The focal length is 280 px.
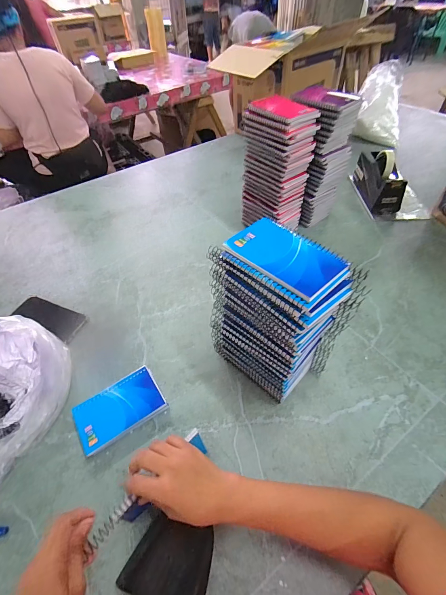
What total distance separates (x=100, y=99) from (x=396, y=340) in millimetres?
1864

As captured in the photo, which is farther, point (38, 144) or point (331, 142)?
point (38, 144)

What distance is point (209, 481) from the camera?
1.023 feet

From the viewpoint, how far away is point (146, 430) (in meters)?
0.451

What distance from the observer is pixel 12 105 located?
1268 millimetres

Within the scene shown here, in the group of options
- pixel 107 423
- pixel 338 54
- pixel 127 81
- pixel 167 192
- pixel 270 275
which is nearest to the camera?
pixel 270 275

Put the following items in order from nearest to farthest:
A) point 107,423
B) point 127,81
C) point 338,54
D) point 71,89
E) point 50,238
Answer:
point 107,423, point 50,238, point 338,54, point 71,89, point 127,81

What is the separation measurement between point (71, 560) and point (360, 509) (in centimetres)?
30.0

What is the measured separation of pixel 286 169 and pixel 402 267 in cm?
34.9

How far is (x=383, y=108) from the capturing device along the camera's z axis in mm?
1102

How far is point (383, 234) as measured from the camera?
73.1 cm

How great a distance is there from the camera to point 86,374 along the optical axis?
1.708 ft

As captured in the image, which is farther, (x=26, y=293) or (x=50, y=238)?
(x=50, y=238)

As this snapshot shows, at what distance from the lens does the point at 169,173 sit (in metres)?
1.048

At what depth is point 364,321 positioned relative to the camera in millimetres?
554

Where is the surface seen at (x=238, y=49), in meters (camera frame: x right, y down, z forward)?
(0.053, -0.873, 0.978)

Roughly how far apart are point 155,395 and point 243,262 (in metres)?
0.273

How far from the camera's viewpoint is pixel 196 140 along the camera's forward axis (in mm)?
2390

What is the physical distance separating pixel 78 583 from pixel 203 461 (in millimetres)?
153

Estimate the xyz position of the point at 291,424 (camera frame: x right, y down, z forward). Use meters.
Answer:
(0.109, 0.203, 0.443)

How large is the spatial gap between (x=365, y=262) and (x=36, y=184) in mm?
1743

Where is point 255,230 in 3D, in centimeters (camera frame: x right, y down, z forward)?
(4.2, -8.8, 36.2)

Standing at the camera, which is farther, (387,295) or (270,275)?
(387,295)
